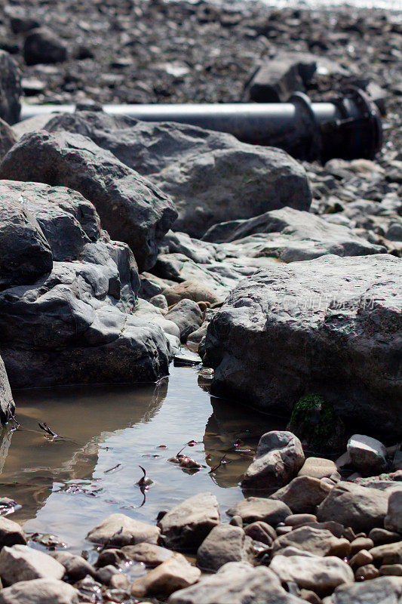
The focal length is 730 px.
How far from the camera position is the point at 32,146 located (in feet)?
19.4

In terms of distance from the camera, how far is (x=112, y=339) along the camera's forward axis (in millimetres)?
4492

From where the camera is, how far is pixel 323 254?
656 cm

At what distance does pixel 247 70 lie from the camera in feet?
65.7

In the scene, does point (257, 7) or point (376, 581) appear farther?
point (257, 7)

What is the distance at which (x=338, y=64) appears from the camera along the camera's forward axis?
791 inches

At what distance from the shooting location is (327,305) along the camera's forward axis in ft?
13.3

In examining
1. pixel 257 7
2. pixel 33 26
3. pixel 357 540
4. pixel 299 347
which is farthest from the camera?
pixel 257 7

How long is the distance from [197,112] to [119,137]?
3805mm

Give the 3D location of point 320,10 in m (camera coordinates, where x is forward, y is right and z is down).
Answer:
(36.38, 5.90, -14.44)

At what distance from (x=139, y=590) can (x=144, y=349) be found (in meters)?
2.23

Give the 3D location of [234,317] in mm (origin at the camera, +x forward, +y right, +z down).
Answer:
(4387, 198, 92)

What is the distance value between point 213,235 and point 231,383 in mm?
3696

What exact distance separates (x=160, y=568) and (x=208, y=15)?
29.7 meters

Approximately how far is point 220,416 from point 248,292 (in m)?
0.87

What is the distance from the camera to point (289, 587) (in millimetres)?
2359

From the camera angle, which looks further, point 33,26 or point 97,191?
point 33,26

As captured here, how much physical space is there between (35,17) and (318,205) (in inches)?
704

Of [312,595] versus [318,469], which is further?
[318,469]

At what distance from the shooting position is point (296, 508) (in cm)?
300

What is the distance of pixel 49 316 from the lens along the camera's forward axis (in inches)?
171

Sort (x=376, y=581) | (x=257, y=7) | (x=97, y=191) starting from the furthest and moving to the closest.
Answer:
(x=257, y=7)
(x=97, y=191)
(x=376, y=581)

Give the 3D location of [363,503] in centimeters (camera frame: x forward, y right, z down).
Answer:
(284, 63, 78)
